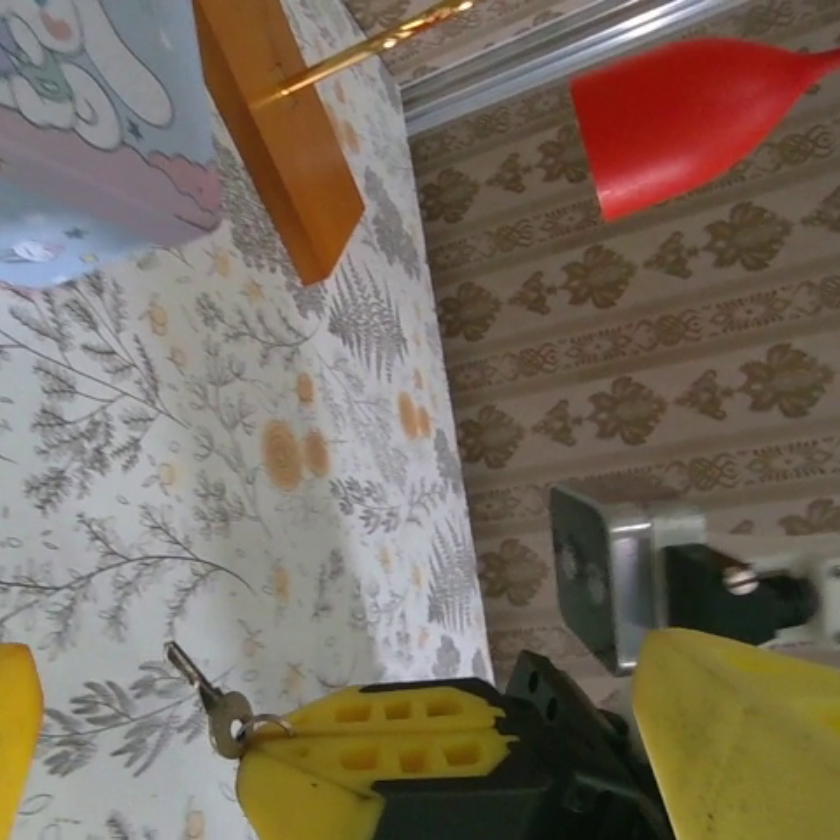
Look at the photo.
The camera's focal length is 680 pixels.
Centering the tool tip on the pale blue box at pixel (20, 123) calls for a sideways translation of 6.7cm to the left.
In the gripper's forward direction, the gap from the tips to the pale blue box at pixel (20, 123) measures 8.9cm.
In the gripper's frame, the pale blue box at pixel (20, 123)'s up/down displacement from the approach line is 6.6cm up.
